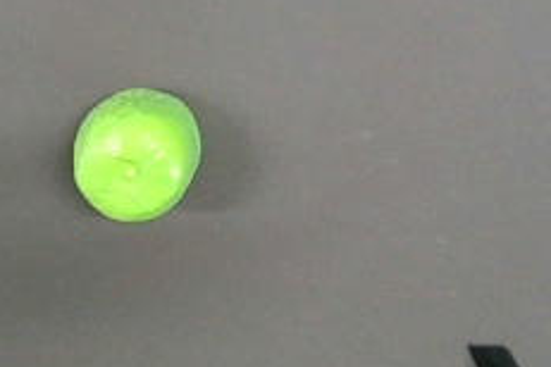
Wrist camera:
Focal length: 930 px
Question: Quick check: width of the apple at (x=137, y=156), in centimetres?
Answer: Just about 7.4 cm.

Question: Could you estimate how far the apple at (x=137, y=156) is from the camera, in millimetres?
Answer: The apple at (x=137, y=156) sits about 517 mm away.

